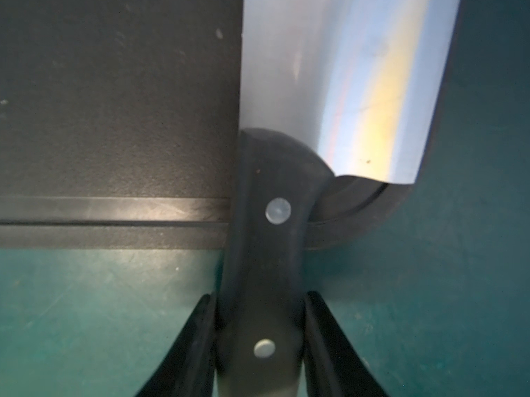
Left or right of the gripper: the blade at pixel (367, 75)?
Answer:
Right.
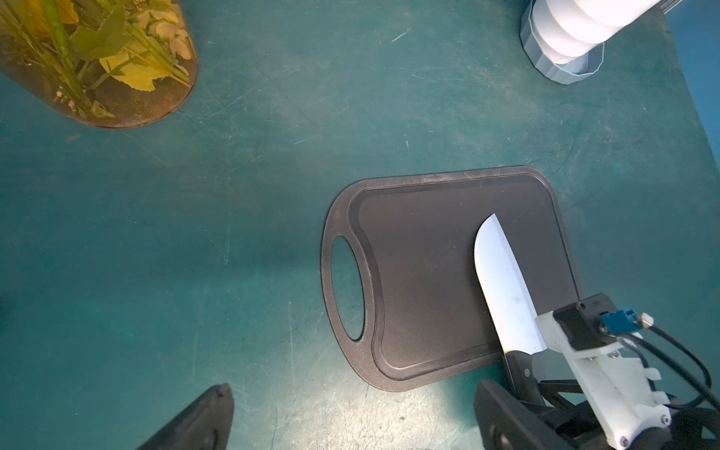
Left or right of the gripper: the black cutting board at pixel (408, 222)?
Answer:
Right.
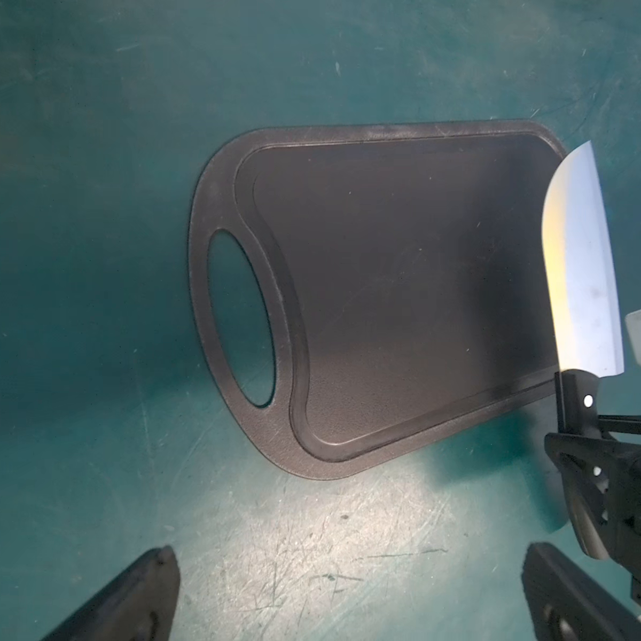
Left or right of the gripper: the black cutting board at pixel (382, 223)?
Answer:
Right.
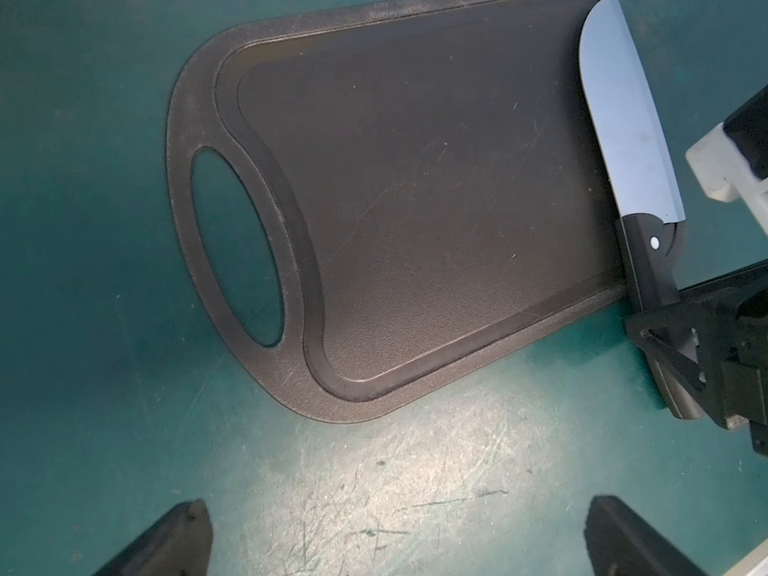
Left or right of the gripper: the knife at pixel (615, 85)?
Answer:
Right.
